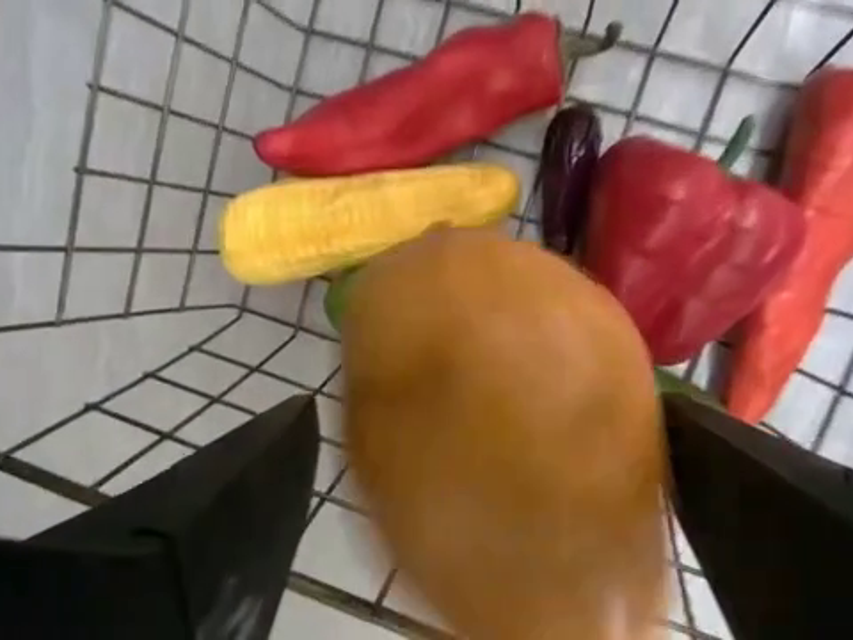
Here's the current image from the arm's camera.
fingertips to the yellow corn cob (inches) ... left by 1.4, then up by 0.7, then forward by 4.4
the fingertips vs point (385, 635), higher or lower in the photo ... higher
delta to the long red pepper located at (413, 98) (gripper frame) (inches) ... left by 0.7, then up by 2.3, then forward by 5.2
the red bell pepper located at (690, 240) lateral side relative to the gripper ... right
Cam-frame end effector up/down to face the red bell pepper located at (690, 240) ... up
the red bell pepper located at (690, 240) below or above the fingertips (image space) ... above
